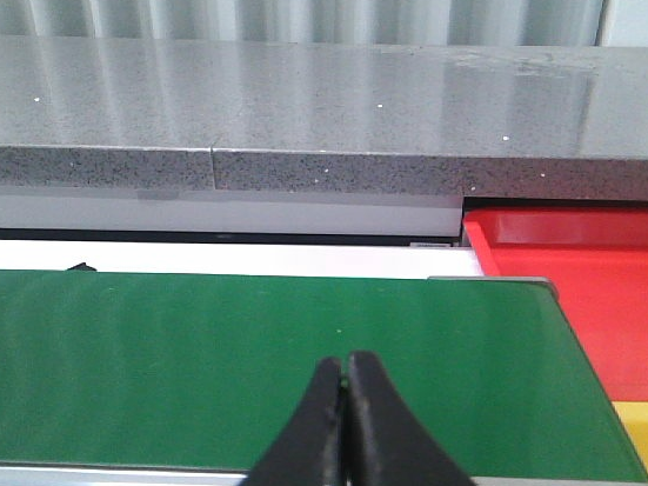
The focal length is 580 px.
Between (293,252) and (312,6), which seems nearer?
(293,252)

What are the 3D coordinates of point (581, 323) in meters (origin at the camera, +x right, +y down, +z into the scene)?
(0.194, 0.060, 0.434)

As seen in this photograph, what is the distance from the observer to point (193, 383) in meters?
0.28

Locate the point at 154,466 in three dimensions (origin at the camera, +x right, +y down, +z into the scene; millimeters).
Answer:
(-68, 90, 237)

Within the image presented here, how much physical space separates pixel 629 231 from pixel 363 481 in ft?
1.71

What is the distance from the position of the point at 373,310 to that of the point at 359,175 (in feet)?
0.67

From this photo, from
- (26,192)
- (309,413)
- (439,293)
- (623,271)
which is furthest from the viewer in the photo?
(26,192)

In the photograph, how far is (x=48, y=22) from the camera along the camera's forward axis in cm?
96.7

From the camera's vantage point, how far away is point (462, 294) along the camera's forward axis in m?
0.34

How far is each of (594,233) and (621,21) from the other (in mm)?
610

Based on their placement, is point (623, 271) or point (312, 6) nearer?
point (623, 271)

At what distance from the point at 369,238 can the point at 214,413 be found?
32.1 cm

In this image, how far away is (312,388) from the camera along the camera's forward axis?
97mm

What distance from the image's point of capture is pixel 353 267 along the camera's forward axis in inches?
20.24

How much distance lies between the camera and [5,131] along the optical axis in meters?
0.55

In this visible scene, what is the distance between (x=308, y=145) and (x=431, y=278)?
208 millimetres

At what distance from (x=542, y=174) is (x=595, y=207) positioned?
0.220ft

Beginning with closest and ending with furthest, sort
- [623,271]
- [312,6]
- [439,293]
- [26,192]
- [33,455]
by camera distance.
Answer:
1. [33,455]
2. [439,293]
3. [623,271]
4. [26,192]
5. [312,6]

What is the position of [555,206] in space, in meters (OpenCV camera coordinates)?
(0.210, -0.033, 0.522)

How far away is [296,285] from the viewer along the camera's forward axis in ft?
1.16

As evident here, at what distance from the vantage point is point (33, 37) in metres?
1.00

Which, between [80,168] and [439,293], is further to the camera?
[80,168]

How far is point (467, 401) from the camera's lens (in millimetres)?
265
